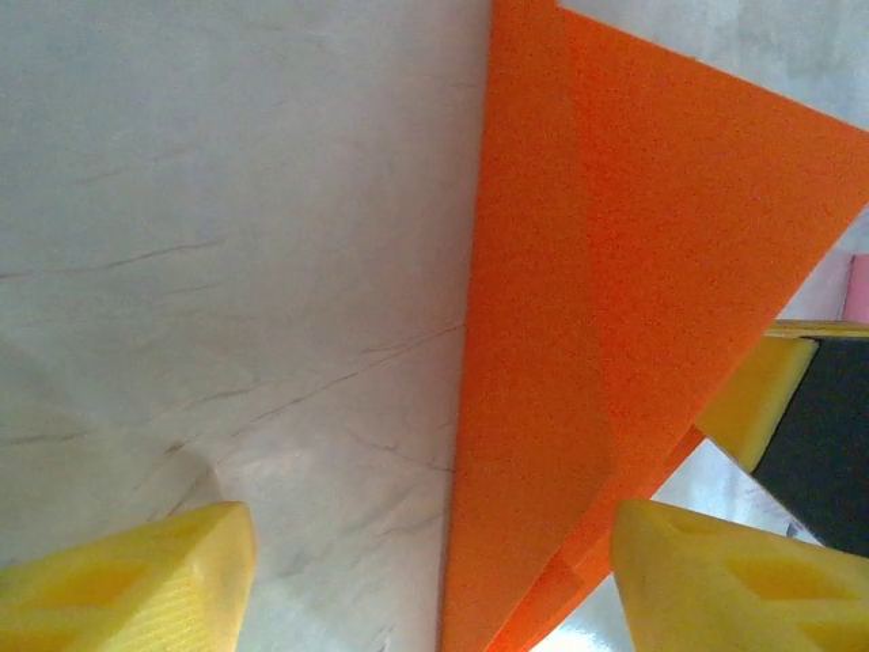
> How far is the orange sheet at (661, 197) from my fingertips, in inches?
3.0 in
